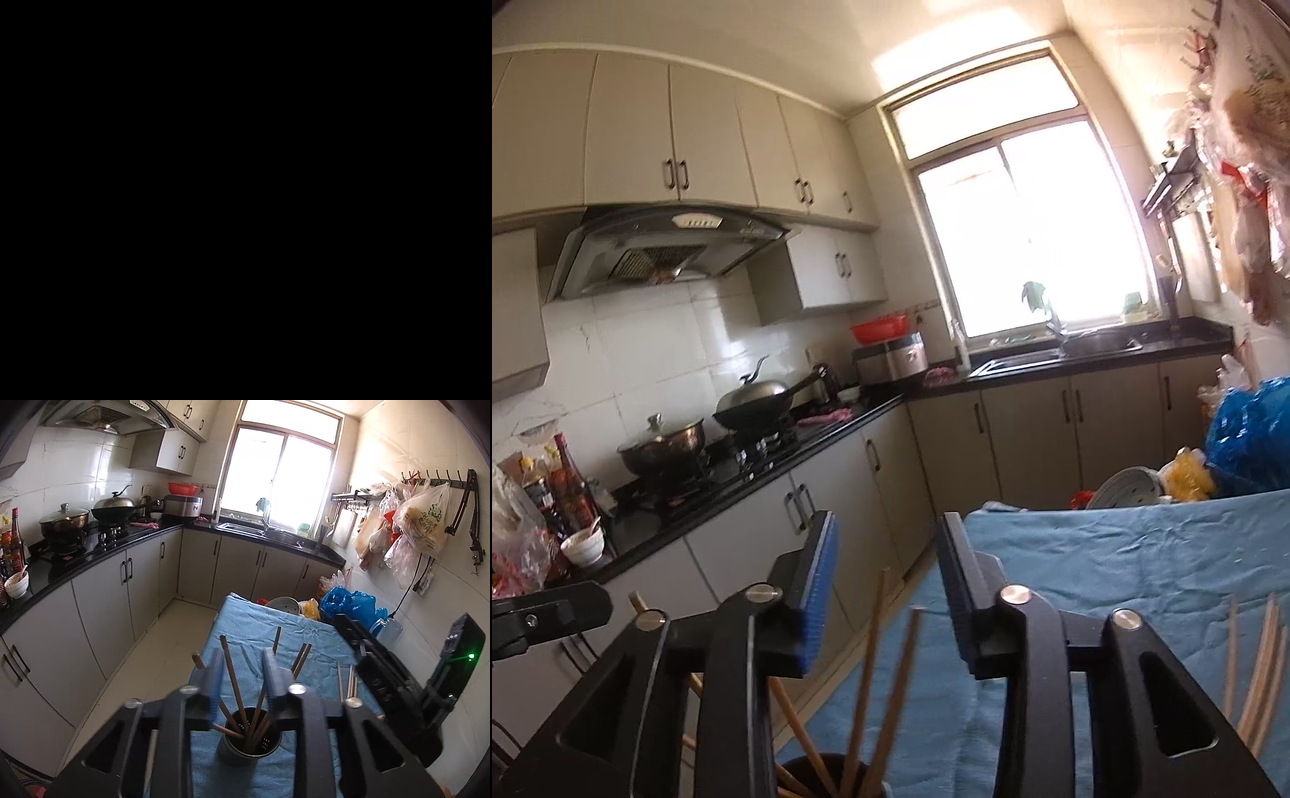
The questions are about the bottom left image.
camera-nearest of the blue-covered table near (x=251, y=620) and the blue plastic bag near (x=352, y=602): The blue-covered table.
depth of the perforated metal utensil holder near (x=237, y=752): 185 mm.
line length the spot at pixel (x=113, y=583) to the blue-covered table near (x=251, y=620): 740 mm.
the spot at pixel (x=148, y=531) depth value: 1055 mm.
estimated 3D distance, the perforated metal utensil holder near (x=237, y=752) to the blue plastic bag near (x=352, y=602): 902 mm.
